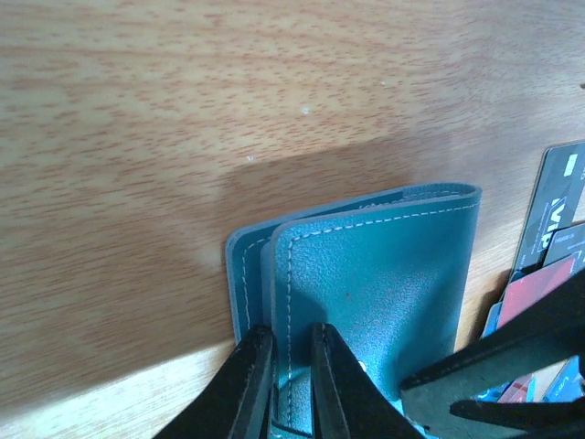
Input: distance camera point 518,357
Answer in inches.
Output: Roughly 4.0 in.
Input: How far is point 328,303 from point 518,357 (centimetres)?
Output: Approximately 5.9 cm.
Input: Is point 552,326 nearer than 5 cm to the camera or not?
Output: no
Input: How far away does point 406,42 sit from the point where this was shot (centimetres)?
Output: Roughly 9.7 cm from the viewpoint.
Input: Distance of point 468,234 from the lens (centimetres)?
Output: It's 11.0 cm away.
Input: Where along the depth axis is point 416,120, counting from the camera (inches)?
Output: I'd say 4.3 in.
